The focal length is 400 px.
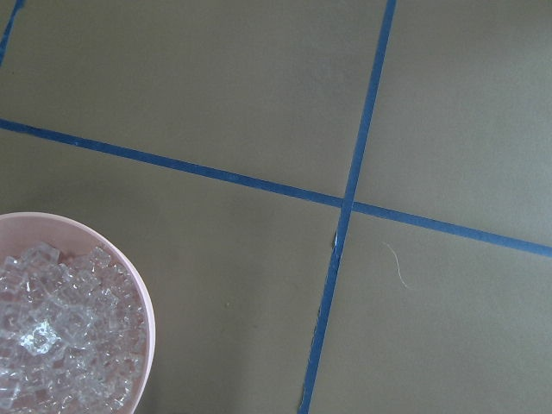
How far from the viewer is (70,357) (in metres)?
0.336

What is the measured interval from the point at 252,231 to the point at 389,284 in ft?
0.480

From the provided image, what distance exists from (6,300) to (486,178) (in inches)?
18.57

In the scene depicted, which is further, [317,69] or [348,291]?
[317,69]

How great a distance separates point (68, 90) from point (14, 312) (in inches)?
9.03

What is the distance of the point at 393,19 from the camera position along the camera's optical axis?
436mm

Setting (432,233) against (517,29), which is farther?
(517,29)

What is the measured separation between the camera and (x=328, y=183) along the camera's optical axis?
41.0 cm

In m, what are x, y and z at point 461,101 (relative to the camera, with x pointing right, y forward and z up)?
(0.196, 0.423, 0.111)

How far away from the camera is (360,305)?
0.393 meters

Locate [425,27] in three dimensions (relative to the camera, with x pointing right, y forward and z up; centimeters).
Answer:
(16.2, 43.5, 19.5)

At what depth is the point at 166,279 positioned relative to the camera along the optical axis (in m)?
0.396

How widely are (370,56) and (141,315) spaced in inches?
13.71

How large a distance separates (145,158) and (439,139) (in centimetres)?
30.7

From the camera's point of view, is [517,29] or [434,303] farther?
[517,29]

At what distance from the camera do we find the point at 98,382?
0.339m

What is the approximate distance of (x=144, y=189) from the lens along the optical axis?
1.341 ft

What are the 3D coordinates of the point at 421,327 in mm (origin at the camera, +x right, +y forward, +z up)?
(141, 390, -119)

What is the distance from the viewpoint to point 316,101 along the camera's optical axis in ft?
1.386

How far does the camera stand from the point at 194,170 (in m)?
0.411

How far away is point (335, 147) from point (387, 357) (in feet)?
0.704
